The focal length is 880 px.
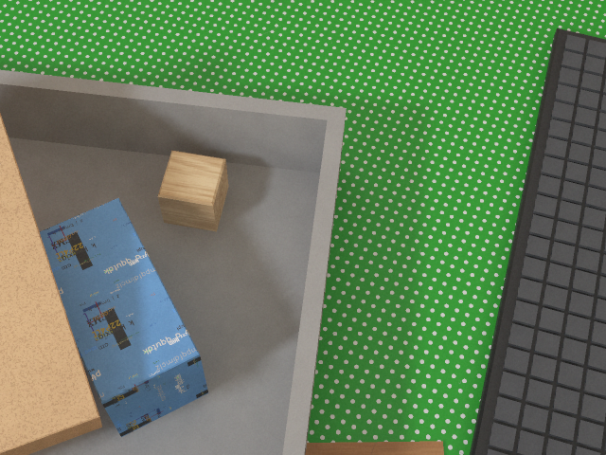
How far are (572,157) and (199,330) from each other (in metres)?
0.327

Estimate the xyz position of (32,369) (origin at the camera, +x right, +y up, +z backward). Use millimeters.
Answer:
(-155, -81, -502)

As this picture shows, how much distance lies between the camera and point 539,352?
2.048 ft

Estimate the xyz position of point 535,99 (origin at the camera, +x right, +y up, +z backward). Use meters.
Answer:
(0.200, 0.110, -0.755)

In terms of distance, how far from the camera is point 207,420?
0.606 metres

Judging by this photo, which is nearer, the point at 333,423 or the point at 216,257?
the point at 333,423

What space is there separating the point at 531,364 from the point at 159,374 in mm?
263

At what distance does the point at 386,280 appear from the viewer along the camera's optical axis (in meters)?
0.668

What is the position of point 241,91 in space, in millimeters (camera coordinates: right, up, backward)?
(-52, 117, -752)

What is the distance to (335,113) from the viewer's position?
2.124 ft

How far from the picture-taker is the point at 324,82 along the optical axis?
29.87 inches

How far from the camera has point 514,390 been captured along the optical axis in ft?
1.999

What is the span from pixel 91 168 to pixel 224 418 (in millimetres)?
235

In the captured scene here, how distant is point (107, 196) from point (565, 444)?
386mm

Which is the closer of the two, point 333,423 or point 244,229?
point 333,423

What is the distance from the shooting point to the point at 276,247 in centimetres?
67.3

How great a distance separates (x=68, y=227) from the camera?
0.591 meters

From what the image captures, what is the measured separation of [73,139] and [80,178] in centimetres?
3.4

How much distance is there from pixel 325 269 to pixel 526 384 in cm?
16.7

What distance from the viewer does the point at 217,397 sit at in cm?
61.4
